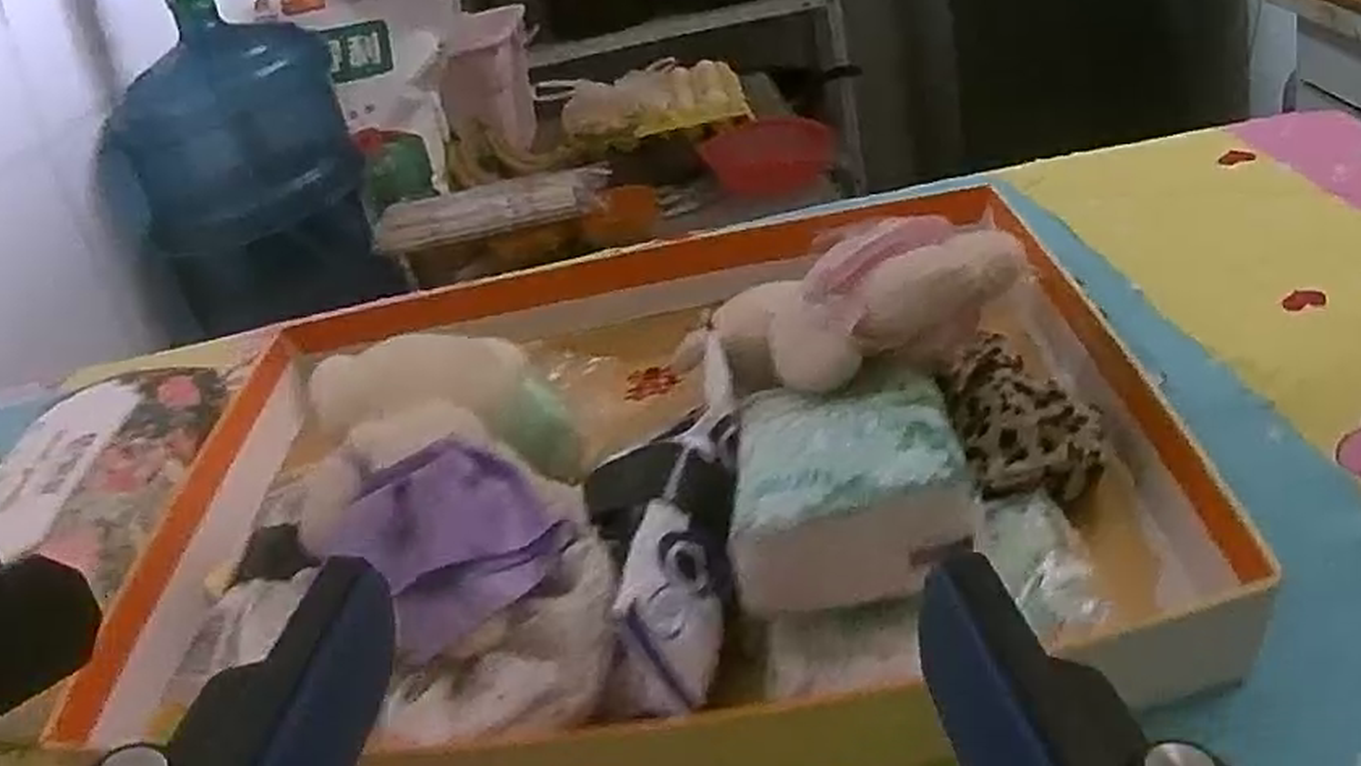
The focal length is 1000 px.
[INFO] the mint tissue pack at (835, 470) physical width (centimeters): 5
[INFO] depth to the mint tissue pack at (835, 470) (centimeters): 21
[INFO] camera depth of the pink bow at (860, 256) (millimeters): 246
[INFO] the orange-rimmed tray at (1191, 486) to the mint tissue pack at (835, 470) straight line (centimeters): 9
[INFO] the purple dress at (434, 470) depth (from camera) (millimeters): 234
